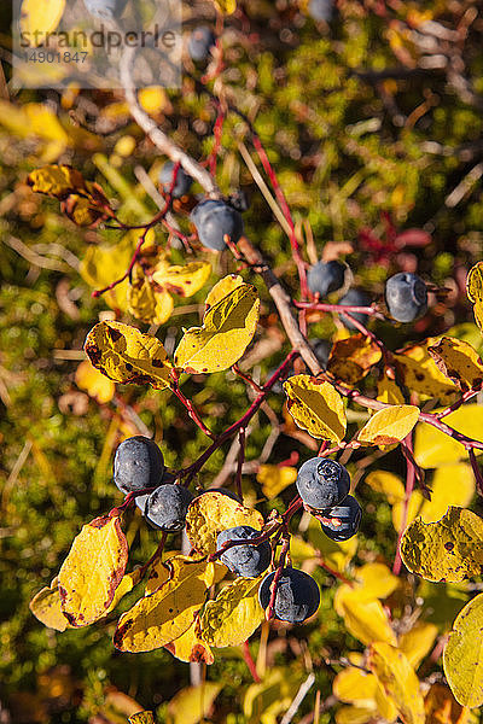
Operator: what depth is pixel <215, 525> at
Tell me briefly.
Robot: Approximately 133 millimeters.
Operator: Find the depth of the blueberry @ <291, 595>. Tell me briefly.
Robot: It's about 134 millimeters away.
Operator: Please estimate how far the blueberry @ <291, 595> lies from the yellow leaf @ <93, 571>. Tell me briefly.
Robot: ~30 millimeters
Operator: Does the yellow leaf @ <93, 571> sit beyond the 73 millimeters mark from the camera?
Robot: yes
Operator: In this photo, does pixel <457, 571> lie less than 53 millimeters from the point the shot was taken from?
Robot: no
